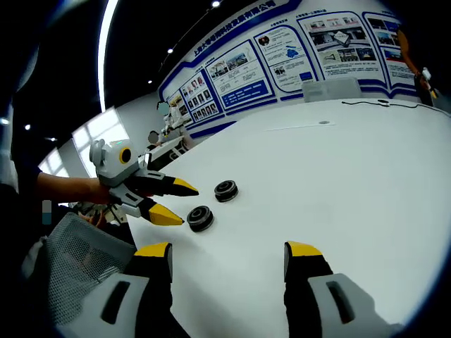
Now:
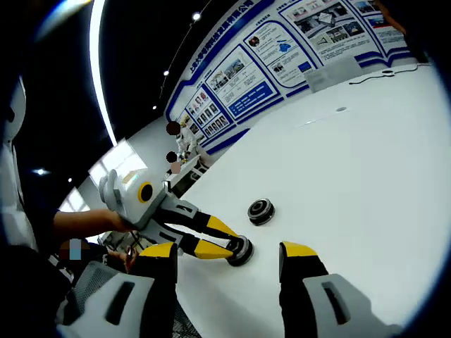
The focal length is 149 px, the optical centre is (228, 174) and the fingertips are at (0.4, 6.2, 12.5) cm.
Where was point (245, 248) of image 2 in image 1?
[206, 216]
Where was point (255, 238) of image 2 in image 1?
[216, 211]
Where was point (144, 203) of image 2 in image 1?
[123, 163]
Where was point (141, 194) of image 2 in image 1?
[122, 155]
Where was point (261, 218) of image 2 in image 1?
[225, 196]
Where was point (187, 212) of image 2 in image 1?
[157, 176]
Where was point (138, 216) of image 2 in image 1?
[116, 172]
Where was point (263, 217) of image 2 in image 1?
[227, 195]
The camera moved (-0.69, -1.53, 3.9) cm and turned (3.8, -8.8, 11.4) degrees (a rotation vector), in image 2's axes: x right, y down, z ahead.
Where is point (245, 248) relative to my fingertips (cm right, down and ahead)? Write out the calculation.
In image 1: (206, 216)
Lens distortion: too large to triangulate
Estimated depth: about 17.3 cm
Right of the camera: about 2.2 cm
Down from the camera: about 9.4 cm
From the fingertips = (right, down, depth) - fingertips = (2.2, 9.4, 17.3) - (0.4, 6.2, 12.5) = (1.8, 3.2, 4.8) cm
Between the fingers? no
